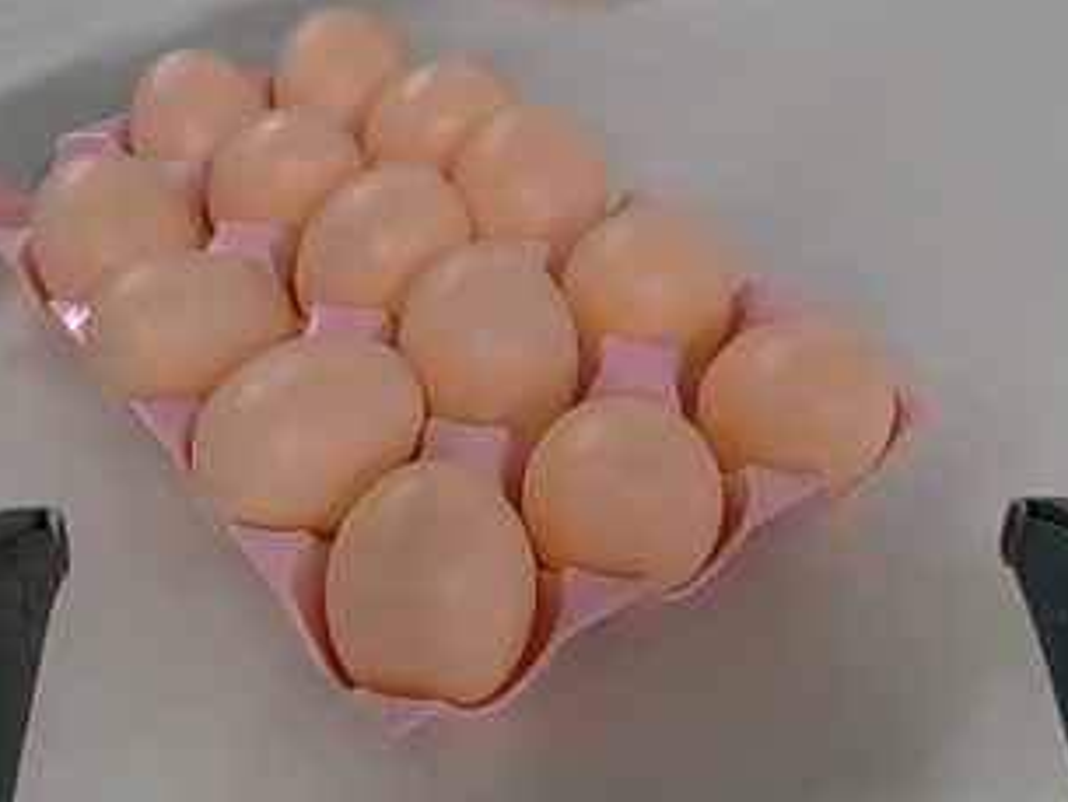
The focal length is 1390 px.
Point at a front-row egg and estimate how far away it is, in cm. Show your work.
Pixel: (621, 478)
Edges: (525, 469), (721, 508)
Apparent span = √((721 - 525)² + (508 - 469)²) = 200 px
Actual span ≈ 3.9 cm
Distance = focal length · actual span / apparent span = 1390 · 3.9 / 200 = 27.1 cm
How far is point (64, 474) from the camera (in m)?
0.34
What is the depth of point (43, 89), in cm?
47.4
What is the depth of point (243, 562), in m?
0.31
